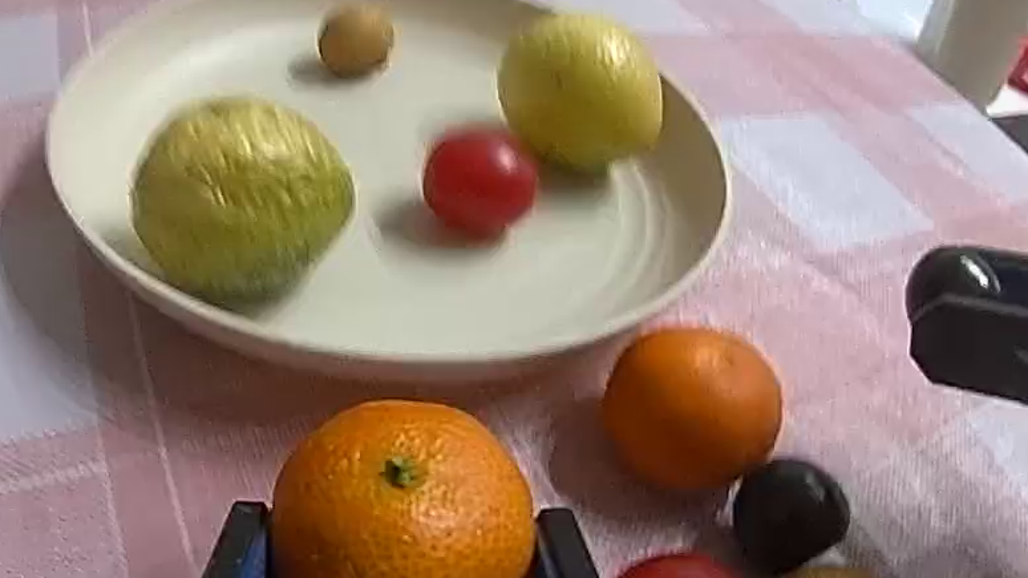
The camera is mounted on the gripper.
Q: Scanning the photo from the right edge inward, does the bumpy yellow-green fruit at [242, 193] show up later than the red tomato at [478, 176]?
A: Yes
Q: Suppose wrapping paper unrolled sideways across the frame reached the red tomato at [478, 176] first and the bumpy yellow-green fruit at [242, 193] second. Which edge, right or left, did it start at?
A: Right
